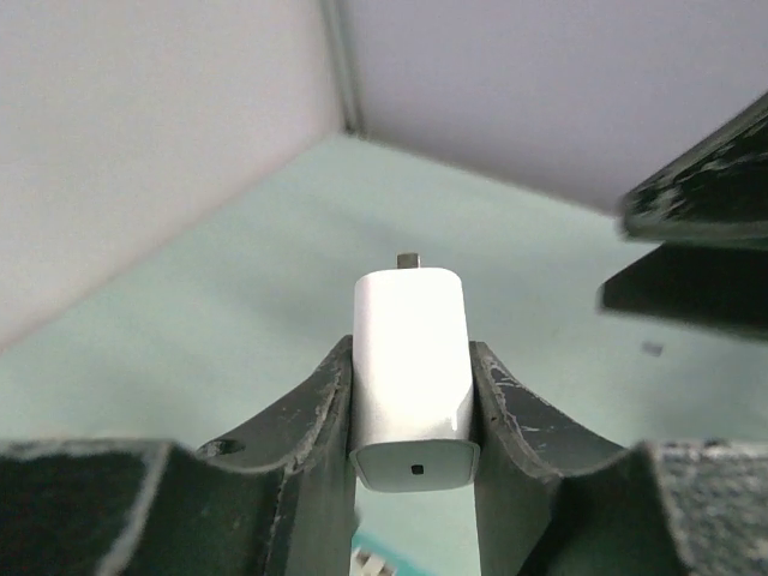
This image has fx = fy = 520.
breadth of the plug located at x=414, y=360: 2.7 cm
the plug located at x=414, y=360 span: 5.8 cm
